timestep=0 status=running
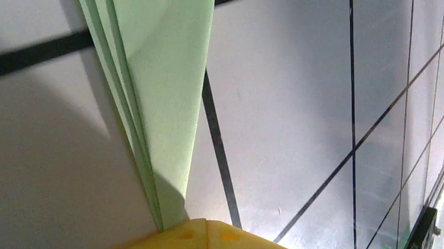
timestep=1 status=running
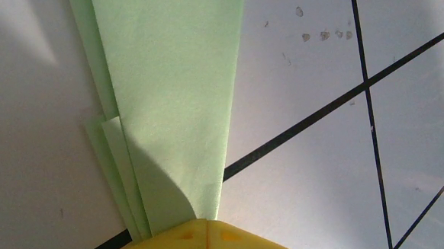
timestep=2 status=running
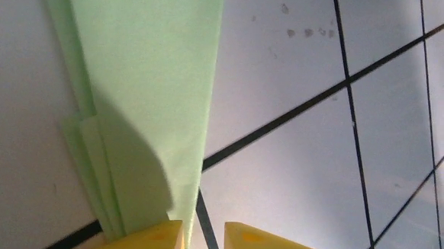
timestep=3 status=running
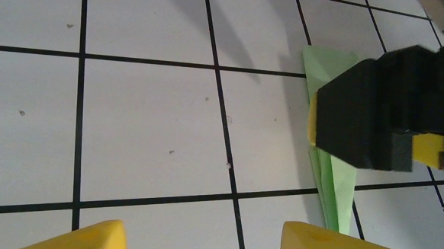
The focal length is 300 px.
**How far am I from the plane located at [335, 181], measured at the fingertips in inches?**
6.9 inches

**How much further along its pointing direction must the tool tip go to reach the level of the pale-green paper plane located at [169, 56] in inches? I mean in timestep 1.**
0.7 inches

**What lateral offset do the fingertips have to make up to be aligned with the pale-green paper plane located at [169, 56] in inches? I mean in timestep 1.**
Left by 0.4 inches

